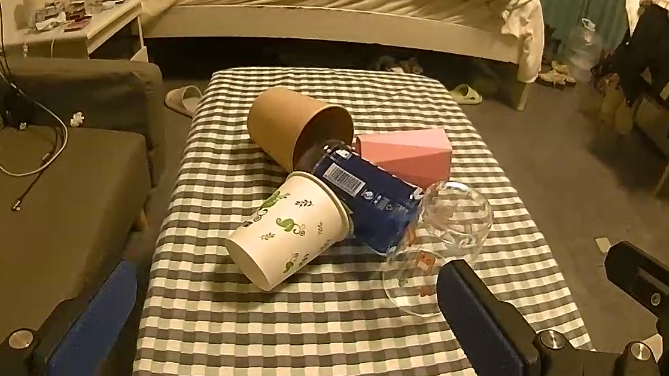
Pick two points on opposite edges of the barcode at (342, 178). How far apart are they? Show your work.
Physical size ≈ 3.4 cm
Edges: (327, 169), (360, 190)
Apparent size = √((360 − 327)² + (190 − 169)²) = 39 px
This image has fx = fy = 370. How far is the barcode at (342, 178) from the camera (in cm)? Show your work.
Distance from the camera = focal length × physical size / apparent size = 370 × 3.4 / 39 = 32.3 cm
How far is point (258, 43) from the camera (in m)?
1.793
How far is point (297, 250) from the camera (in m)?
0.267
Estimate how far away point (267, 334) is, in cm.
25.4
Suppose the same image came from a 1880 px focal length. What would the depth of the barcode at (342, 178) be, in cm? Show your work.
Distance from the camera = focal length × physical size / apparent size = 1880 × 3.4 / 39 = 163.9 cm
